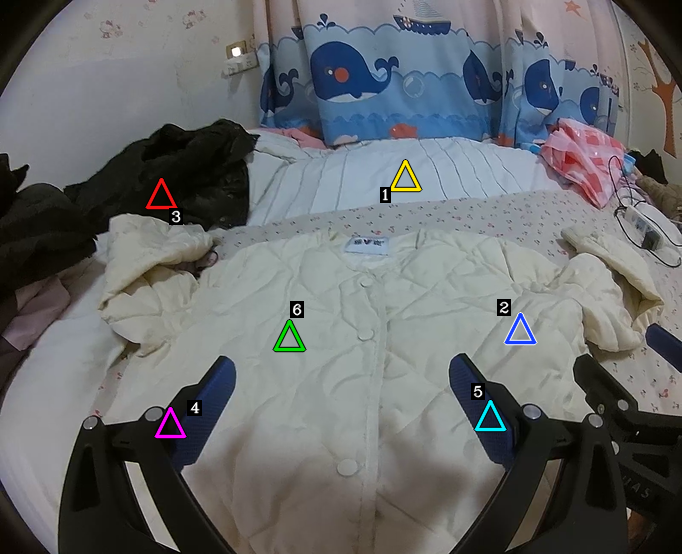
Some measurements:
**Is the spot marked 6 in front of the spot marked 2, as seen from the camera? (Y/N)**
N

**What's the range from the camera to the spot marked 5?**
Approximately 72 millimeters.

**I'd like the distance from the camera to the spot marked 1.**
Approximately 599 millimeters.

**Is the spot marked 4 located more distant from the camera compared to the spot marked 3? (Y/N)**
N

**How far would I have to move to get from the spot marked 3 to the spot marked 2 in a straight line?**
roughly 649 millimeters

